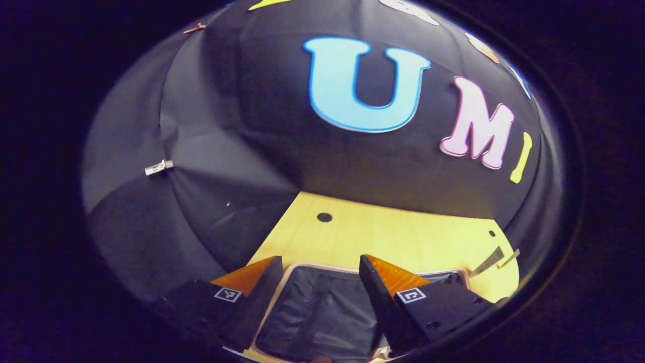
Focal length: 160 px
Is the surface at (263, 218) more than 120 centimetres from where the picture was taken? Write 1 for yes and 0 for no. 0
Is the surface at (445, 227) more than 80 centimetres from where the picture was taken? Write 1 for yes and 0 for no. 0
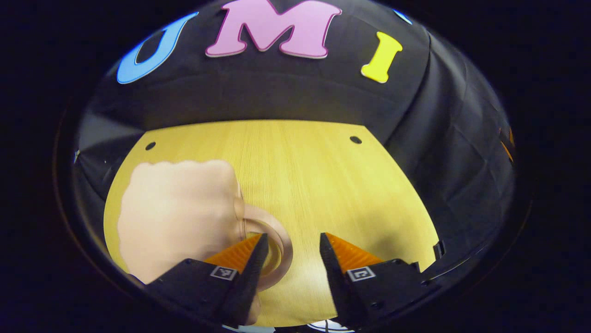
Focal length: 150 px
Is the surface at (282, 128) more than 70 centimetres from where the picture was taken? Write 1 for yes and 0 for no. 0
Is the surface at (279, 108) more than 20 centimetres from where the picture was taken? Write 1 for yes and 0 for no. 1
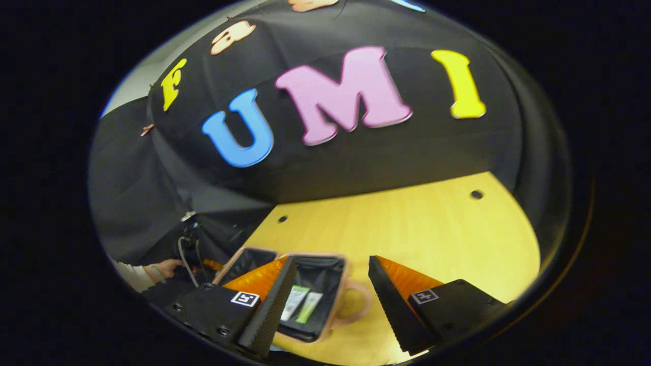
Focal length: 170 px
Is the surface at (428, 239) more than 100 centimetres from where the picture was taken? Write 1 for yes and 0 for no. 0
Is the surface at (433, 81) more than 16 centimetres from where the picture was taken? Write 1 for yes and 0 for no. 1
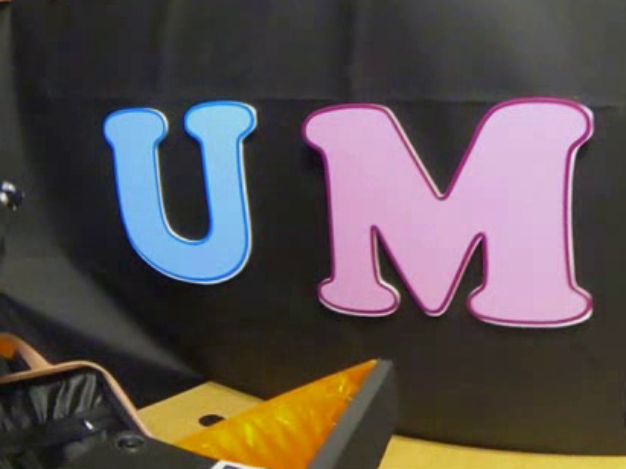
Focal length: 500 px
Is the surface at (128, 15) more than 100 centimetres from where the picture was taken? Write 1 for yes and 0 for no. 0
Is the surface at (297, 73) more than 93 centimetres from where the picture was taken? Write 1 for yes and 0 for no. 0
